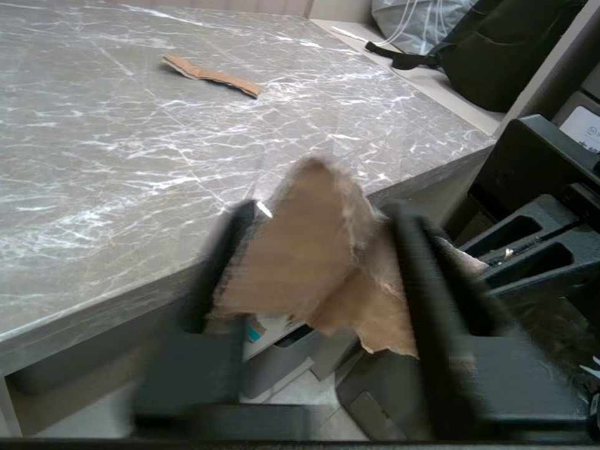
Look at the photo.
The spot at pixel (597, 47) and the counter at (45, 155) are 72 centimetres apart.
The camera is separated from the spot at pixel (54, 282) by 27 centimetres.
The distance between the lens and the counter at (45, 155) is 36 centimetres.
